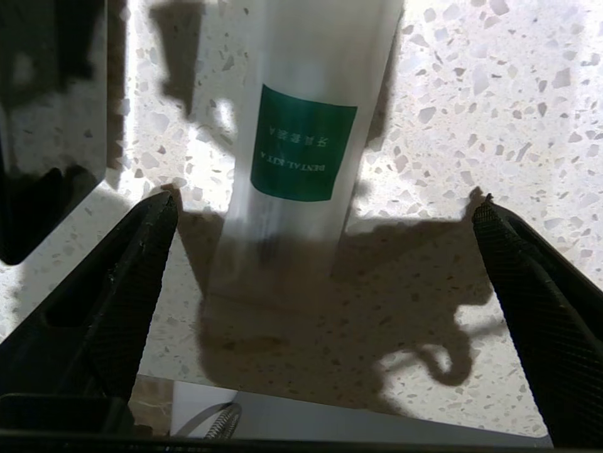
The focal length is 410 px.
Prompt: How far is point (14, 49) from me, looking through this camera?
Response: 2.6 in

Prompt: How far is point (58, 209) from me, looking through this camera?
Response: 3.6 in

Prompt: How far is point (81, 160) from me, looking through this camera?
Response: 3.9 in

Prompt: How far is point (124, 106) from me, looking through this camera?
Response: 4.6 in

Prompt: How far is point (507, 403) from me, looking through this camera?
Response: 7.0 in

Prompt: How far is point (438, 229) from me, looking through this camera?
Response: 5.3 in

